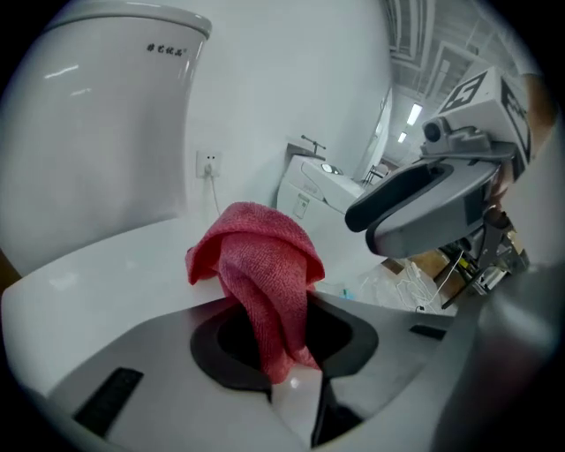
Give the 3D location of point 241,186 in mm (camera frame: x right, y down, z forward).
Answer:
(-175, -169, 552)

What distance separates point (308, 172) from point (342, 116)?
2.667ft

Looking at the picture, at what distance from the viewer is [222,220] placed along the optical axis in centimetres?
8.0

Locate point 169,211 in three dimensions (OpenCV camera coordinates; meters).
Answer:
(-0.185, -0.024, 0.181)

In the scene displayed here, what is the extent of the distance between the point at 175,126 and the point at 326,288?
82.7 centimetres

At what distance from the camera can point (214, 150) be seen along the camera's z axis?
37.3 centimetres

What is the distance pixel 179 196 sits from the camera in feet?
0.608

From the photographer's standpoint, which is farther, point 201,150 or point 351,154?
point 351,154

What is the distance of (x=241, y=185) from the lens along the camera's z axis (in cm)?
55.0

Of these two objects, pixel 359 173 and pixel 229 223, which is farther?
pixel 359 173

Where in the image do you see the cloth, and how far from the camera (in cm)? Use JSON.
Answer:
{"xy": [260, 274], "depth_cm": 6.4}

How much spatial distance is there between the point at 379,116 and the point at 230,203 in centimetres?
283.5

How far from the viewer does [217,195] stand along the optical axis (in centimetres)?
48.0

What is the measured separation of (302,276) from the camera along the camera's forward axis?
0.261 feet

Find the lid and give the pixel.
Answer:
[98, 283]

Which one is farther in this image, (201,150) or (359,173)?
(359,173)

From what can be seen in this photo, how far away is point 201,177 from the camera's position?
1.283ft

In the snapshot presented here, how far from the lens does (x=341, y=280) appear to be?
66.9 cm

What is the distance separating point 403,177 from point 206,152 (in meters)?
0.476
